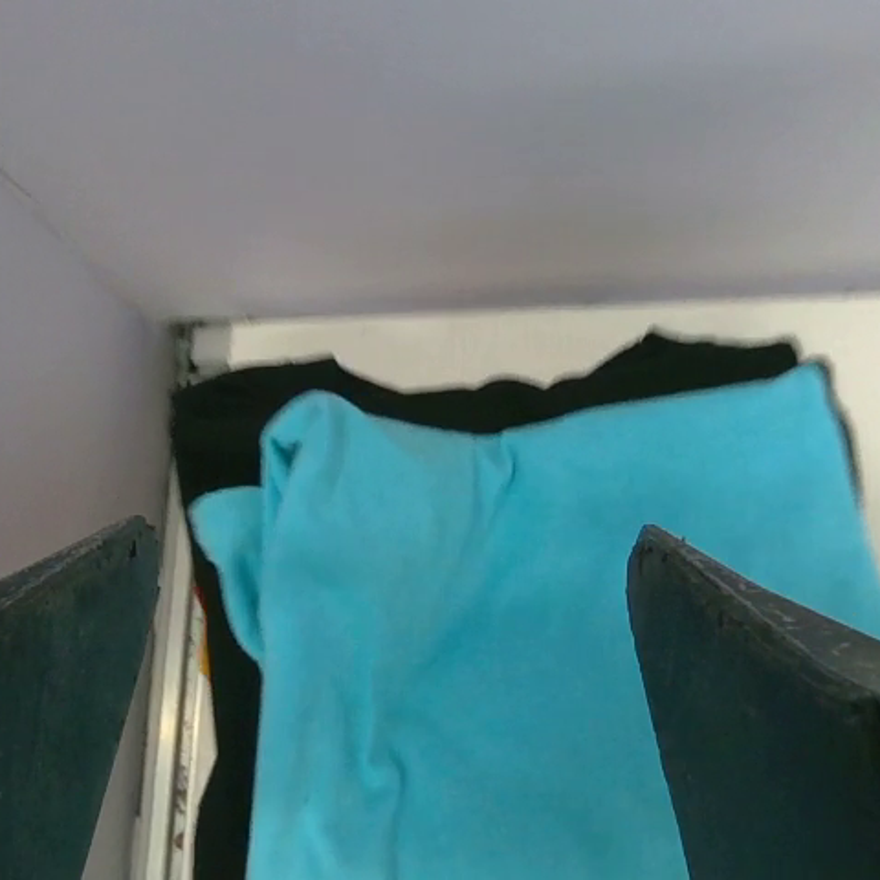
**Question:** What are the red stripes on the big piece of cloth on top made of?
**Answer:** It has no red stripes; it's plain.

**Question:** Quick one: depth of the folded teal cloth t-shirt at <530, 626>, in inches?
**Answer:** 11.1

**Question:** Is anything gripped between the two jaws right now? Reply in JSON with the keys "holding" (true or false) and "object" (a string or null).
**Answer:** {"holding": false, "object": null}

**Question:** For the next grasp on the folded teal cloth t-shirt at <530, 626>, shift left or shift right?
**Answer:** right

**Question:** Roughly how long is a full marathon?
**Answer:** A marathon is about 42.2 kilometres long.

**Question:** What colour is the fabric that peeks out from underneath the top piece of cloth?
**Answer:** The fabric underneath is black.

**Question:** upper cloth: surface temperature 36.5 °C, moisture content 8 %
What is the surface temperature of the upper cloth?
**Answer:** 36.5 °C

